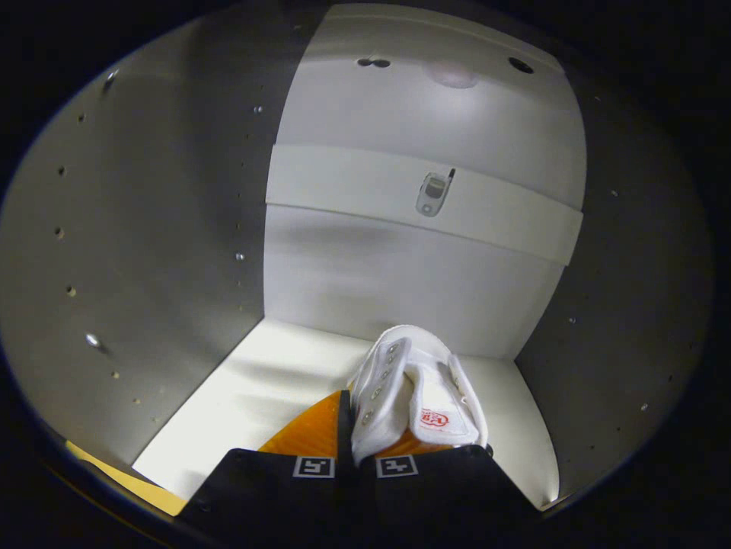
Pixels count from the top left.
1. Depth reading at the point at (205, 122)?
Looks like 11.4 centimetres.
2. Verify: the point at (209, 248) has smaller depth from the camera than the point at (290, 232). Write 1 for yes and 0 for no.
1
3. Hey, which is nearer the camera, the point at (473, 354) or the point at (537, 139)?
That's the point at (537, 139).
